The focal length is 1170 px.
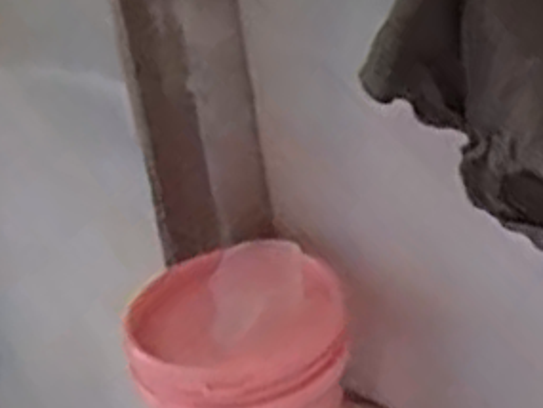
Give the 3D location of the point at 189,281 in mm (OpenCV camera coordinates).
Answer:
(-47, 45, 688)

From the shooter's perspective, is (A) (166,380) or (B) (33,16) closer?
(A) (166,380)

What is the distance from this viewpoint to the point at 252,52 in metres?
0.704

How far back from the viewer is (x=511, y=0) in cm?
49.8

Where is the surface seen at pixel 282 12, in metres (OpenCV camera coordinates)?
(0.007, -0.113, 0.684)

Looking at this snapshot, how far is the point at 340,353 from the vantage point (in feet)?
2.135

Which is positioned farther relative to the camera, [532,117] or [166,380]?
[166,380]

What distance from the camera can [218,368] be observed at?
24.19 inches

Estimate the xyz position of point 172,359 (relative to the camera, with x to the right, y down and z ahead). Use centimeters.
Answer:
(-5.4, 8.5, 65.3)

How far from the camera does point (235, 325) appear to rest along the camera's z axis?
63.4 cm

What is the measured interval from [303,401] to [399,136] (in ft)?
0.585

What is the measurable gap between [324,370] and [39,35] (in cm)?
47.7

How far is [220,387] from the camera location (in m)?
0.623

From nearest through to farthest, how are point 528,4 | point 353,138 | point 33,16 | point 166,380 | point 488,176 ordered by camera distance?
point 528,4
point 488,176
point 166,380
point 353,138
point 33,16

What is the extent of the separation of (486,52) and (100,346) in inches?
27.60

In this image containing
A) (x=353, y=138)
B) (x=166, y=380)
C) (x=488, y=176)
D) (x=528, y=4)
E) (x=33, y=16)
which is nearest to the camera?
(x=528, y=4)

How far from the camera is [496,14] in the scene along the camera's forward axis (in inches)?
19.60

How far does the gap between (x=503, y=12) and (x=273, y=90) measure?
9.26 inches

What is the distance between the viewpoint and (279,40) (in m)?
0.692

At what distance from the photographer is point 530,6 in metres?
0.500

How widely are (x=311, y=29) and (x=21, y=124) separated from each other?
0.452 meters

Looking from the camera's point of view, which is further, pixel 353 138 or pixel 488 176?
pixel 353 138

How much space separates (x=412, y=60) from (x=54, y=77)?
54.9cm
